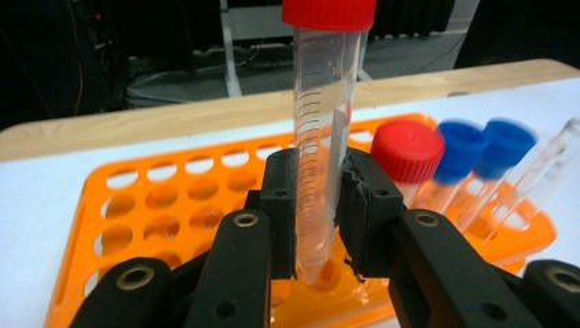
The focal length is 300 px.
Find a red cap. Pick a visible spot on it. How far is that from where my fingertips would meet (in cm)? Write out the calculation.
Where the fingertips would meet: pixel (315, 184), depth ≈ 11.4 cm
Red cap: pixel (323, 15), depth ≈ 5.8 cm
Ahead = object depth - fingertip depth = 5.8 - 11.4 = -5.6 cm
Right of the fingertips ≈ -0.3 cm
Down from the fingertips ≈ -3.7 cm
Straight-line distance = √(ahead² + right² + down²) = √((-5.6)² + (-0.3)² + (-3.7)²) = 6.7 cm
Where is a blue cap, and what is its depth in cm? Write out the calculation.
Location: (465, 140)
Edge pixels: (459, 181), (464, 123)
Size in the image = √((464 - 459)² + (181 - 123)²) = 58 px
Actual size ≈ 2.0 cm
Distance from the camera = focal length × actual size / size in the image = 300 × 2.0 / 58 = 10.3 cm
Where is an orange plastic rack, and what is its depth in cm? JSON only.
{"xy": [157, 200], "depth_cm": 17.0}
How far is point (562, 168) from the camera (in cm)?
13.8
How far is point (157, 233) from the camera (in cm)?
15.3
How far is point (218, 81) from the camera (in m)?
1.701
